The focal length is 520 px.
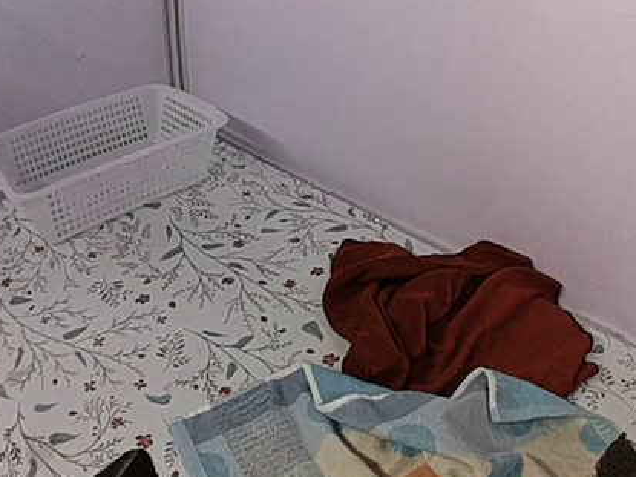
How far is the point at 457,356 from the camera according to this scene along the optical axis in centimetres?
49.0

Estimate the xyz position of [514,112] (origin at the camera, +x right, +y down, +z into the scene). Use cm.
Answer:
(21.4, -13.8, 53.4)

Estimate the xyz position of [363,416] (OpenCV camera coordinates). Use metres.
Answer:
(0.036, 0.147, 0.413)

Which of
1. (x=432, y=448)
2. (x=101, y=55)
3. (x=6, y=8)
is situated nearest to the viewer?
(x=432, y=448)

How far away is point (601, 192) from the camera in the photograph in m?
0.495

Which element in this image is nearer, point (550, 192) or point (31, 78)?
point (550, 192)

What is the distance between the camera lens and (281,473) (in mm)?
411

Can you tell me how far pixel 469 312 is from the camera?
533 mm

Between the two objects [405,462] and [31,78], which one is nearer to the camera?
[405,462]

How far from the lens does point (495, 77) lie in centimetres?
53.3

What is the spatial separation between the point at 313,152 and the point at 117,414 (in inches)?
19.60

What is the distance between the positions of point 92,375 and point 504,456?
1.330 feet

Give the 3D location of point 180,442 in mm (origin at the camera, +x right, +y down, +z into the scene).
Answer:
(-125, 181, 433)

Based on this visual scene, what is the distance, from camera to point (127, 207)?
0.729m

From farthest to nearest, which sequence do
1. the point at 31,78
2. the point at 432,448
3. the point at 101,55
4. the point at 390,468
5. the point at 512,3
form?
1. the point at 101,55
2. the point at 31,78
3. the point at 512,3
4. the point at 390,468
5. the point at 432,448

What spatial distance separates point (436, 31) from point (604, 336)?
1.323 feet

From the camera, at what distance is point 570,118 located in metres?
0.487

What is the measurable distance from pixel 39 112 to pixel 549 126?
821 mm

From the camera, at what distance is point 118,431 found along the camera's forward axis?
441 mm

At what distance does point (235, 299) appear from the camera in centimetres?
59.3

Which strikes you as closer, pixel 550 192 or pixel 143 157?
pixel 550 192

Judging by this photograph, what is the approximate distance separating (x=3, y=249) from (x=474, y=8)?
69.6 cm

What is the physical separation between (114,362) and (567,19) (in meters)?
0.579
